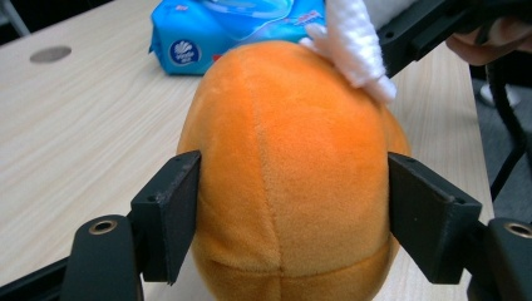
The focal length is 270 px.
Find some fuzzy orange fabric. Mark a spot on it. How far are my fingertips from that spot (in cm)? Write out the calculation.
Where the fingertips would meet: pixel (289, 168), depth ≈ 11.4 cm
Fuzzy orange fabric: pixel (292, 134), depth ≈ 7.6 cm
Forward = object depth - fingertip depth = 7.6 - 11.4 = -3.8 cm
Right of the fingertips ≈ -0.2 cm
Down from the fingertips ≈ -1.2 cm
Straight-line distance = sqrt(forward^2 + right^2 + down^2) = sqrt((-3.8)^2 + (-0.2)^2 + (-1.2)^2) = 4.0 cm
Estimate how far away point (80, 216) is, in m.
0.194
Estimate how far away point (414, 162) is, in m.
0.086
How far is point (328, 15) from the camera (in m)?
0.096
